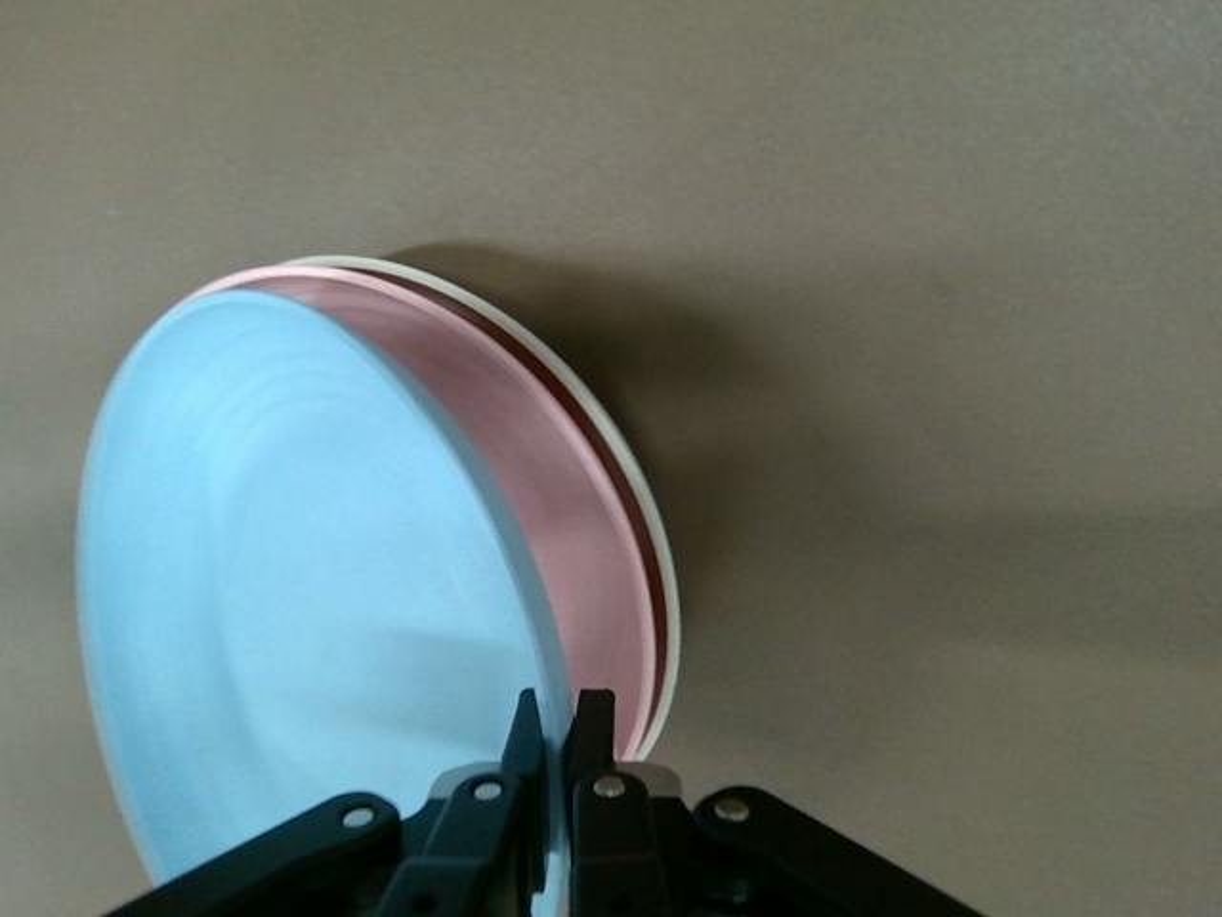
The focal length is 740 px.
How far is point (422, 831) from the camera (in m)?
0.112
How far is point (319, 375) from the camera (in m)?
0.186
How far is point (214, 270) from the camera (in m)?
0.251
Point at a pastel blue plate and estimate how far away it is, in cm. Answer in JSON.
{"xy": [316, 616], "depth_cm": 21.3}
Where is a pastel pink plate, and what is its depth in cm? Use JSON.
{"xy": [558, 457], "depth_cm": 18.7}
